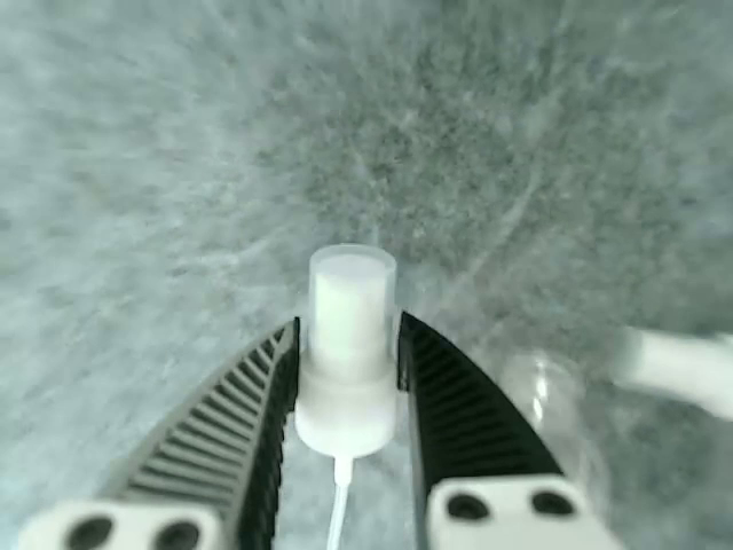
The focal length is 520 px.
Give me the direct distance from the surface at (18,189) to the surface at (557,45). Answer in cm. 13.5 cm
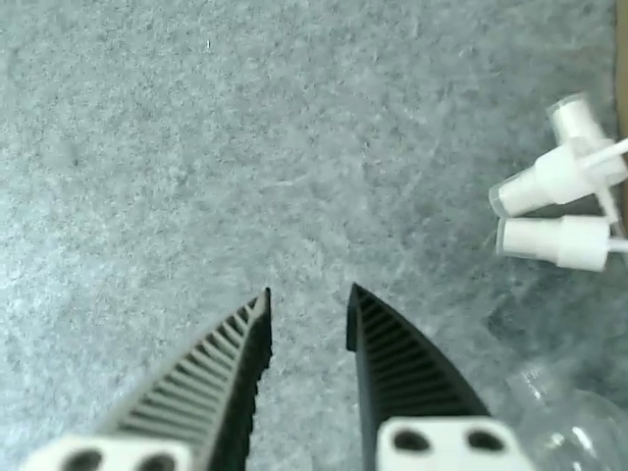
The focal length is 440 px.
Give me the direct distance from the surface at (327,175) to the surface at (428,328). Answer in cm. 8.8 cm
